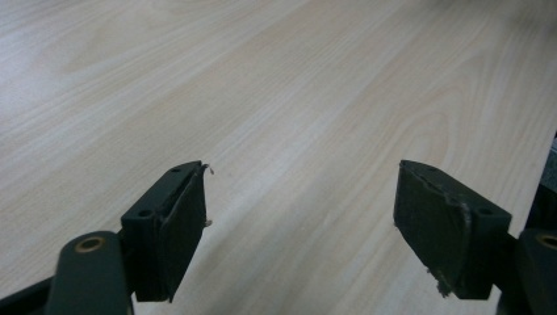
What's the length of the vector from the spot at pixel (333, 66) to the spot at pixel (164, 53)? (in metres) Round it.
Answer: The actual distance between the spot at pixel (333, 66) and the spot at pixel (164, 53) is close to 0.11 metres.
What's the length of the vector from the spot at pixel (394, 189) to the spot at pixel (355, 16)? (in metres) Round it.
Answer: The actual distance between the spot at pixel (394, 189) and the spot at pixel (355, 16) is close to 0.15 metres.
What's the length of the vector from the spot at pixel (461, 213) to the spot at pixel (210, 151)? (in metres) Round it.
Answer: The actual distance between the spot at pixel (461, 213) and the spot at pixel (210, 151) is close to 0.11 metres.
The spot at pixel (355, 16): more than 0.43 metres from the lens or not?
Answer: No
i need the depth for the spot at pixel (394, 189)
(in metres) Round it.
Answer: The camera is separated from the spot at pixel (394, 189) by 0.15 metres.
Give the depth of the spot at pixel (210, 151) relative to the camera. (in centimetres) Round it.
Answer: The depth of the spot at pixel (210, 151) is 15 centimetres.
